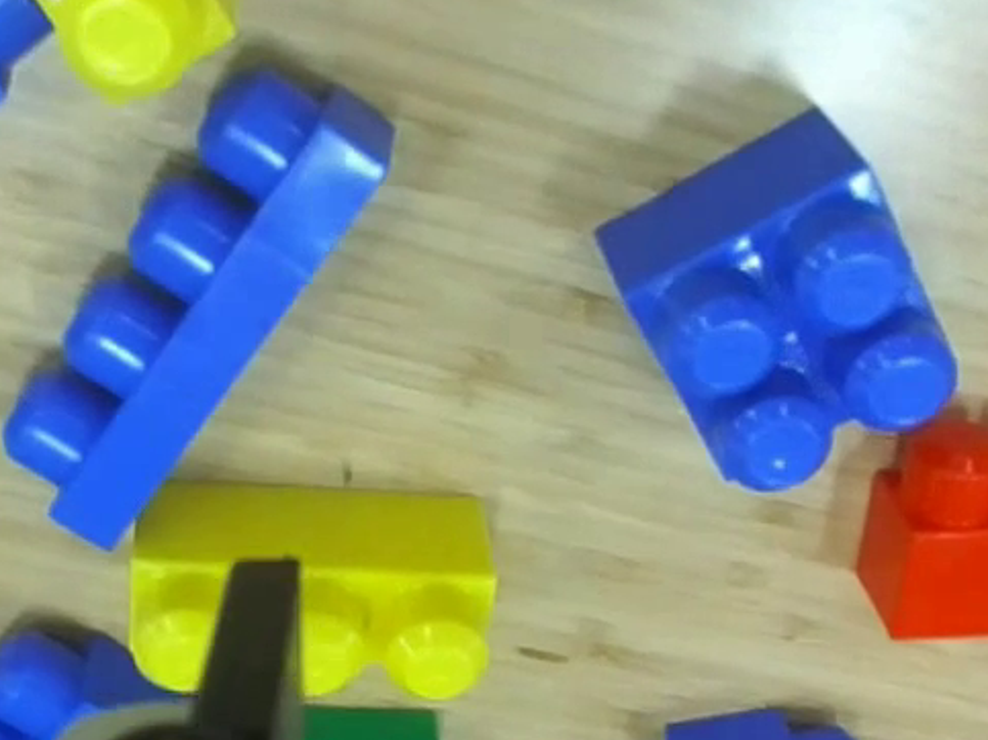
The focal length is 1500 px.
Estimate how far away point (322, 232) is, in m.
0.348
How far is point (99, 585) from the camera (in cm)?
43.8
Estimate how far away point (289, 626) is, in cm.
14.0
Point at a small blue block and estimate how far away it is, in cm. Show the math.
Location: (240, 234)
Opposite edges: (130, 256), (261, 347)
Size in the image = √((261 − 130)² + (347 − 256)²) = 160 px
True size ≈ 3.8 cm
Depth = focal length × true size ÷ size in the image = 1500 × 3.8 ÷ 160 = 35.6 cm
